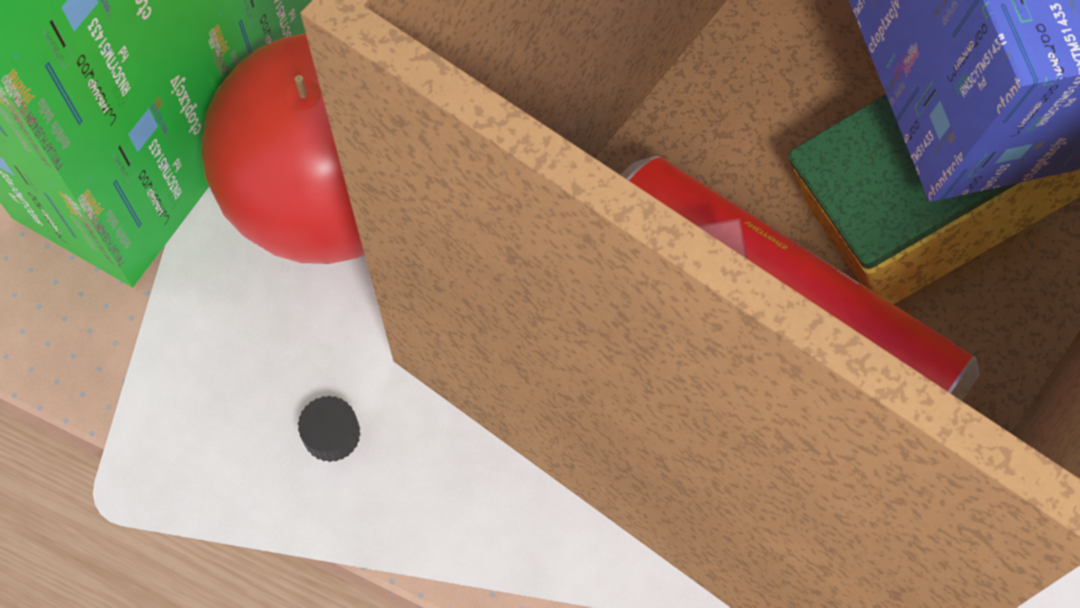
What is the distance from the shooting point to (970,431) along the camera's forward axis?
28.9 centimetres

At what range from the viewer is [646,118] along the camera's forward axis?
565mm

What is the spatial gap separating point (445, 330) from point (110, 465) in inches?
5.67

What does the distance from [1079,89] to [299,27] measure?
0.286 metres

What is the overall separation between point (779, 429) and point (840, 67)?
0.891ft

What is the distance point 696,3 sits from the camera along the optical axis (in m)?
0.551

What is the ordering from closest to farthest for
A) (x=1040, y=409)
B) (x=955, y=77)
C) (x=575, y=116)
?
1. (x=955, y=77)
2. (x=1040, y=409)
3. (x=575, y=116)

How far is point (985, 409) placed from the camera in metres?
0.519

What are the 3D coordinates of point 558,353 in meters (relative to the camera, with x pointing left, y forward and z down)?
(-0.005, 0.399, 0.013)

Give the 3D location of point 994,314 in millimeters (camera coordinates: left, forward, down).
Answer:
(-164, 533, 4)

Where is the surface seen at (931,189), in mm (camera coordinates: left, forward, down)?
(-123, 464, -36)

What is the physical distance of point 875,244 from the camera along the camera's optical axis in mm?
492

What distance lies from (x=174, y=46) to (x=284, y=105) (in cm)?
4.0

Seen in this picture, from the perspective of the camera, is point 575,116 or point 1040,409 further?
point 575,116

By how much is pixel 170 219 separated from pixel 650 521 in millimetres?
209

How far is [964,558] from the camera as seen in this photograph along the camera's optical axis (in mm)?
327

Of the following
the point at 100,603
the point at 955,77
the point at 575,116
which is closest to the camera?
the point at 955,77

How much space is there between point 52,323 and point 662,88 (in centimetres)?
24.4

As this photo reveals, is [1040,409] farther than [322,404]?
No

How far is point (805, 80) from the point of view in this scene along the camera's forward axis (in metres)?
0.571

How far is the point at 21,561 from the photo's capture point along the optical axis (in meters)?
1.462

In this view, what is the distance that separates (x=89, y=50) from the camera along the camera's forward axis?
0.440m
